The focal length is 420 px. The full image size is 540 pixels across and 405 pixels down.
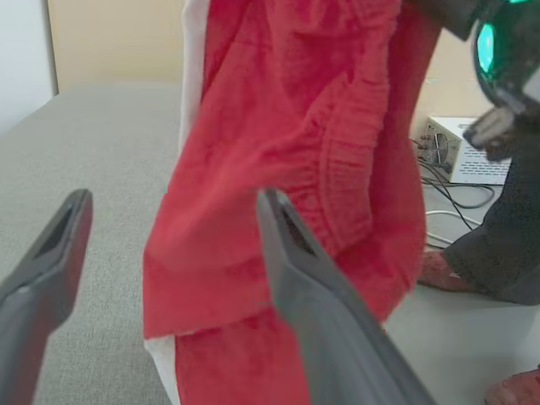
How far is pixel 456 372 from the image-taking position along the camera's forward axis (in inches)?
33.41

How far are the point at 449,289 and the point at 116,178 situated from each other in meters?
0.805

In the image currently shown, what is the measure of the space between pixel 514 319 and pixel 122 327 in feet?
2.918

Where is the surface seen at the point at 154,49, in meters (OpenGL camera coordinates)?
(-0.326, 0.443, -1.145)

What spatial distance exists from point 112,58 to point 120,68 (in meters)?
0.037

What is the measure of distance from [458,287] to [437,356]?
0.732 feet

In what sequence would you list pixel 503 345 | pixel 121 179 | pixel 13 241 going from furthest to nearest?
pixel 503 345
pixel 121 179
pixel 13 241

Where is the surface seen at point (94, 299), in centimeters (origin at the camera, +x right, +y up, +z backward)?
(-15.6, -8.9, -36.3)

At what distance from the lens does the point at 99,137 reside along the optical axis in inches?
25.87

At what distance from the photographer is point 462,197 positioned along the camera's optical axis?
4.783 feet

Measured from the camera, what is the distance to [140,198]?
0.504m

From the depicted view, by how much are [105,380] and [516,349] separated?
0.839 metres

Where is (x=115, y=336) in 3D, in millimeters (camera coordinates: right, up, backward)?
(-126, -112, -339)

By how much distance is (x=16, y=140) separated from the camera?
0.639 metres

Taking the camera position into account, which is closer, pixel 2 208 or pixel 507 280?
pixel 2 208

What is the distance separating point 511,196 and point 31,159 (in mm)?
857

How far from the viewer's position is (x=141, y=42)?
3.695 ft

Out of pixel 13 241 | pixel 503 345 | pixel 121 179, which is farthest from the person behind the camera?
pixel 503 345

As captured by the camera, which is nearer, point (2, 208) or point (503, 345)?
point (2, 208)

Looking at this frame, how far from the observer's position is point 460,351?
35.20 inches

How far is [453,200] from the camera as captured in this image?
1.442m

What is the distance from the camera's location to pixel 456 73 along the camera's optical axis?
5.028ft

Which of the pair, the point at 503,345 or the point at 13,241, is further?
the point at 503,345
